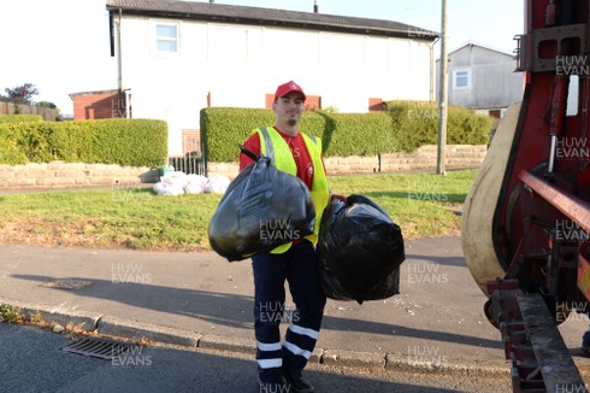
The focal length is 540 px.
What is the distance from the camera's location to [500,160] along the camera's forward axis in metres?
3.20

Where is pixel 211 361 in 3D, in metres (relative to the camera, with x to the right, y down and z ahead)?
(-0.63, 1.23, 4.04)

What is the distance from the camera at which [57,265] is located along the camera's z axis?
6.62 m

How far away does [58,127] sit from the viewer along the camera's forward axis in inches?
593

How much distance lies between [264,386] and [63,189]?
12536 millimetres

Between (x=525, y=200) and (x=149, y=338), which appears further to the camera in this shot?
(x=149, y=338)

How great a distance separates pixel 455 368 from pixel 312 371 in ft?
3.28

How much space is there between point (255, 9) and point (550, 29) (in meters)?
23.9

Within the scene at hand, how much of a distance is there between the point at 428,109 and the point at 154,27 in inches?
436

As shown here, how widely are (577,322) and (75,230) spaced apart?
7.01 meters

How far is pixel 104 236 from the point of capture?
7994mm

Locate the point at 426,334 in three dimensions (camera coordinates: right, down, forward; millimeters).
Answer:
(1061, 1110, 4361)

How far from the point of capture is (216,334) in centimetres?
437

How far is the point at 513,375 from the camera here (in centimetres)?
223

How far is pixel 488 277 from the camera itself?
329cm

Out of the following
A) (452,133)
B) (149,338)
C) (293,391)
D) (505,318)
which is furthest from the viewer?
(452,133)

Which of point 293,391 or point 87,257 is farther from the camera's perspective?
point 87,257

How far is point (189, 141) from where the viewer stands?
21.3 metres

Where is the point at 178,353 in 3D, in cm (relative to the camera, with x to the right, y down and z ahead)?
(-90, 122, 417)

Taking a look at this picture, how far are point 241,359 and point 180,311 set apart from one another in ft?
3.62

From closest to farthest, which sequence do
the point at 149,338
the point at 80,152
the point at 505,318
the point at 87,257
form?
the point at 505,318 < the point at 149,338 < the point at 87,257 < the point at 80,152

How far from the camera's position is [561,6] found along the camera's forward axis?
3.06 meters
